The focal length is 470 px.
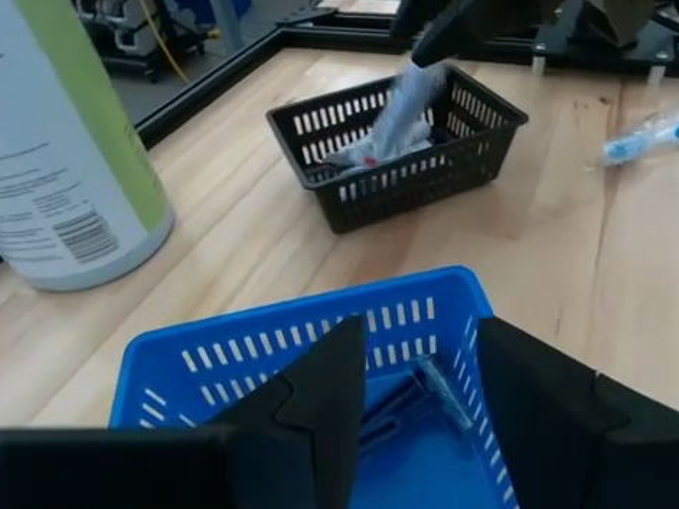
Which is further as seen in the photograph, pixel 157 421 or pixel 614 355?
pixel 614 355

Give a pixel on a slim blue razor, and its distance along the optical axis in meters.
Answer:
(444, 391), 0.211 meters

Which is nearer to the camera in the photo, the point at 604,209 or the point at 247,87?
the point at 604,209

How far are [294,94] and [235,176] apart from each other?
0.148m

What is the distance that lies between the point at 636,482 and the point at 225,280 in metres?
0.281

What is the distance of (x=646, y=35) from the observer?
0.429m

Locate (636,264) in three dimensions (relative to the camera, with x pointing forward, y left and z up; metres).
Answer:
(0.265, -0.179, -0.006)

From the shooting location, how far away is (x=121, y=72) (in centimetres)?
292.5

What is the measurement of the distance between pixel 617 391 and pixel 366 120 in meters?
0.335

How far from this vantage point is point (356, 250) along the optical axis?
310 millimetres

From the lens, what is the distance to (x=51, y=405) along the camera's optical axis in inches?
10.21

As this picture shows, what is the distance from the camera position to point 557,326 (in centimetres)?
24.4

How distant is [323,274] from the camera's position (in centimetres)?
29.9

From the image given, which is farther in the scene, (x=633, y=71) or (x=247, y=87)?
(x=247, y=87)

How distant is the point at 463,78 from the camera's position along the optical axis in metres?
0.355

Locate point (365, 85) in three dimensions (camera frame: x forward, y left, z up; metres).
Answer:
(0.362, -0.021, 0.130)

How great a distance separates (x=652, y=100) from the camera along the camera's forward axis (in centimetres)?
39.5

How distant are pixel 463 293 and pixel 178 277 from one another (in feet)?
0.646
